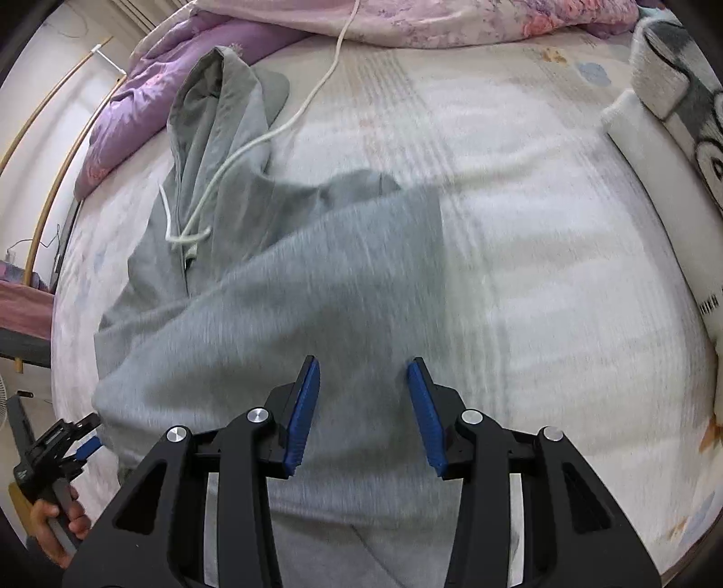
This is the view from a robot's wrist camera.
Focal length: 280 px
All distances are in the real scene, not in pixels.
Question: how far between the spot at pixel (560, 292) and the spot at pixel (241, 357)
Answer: 22.5 cm

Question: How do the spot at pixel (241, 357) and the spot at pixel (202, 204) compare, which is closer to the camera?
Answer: The spot at pixel (241, 357)

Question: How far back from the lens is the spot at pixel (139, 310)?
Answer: 26.3 cm

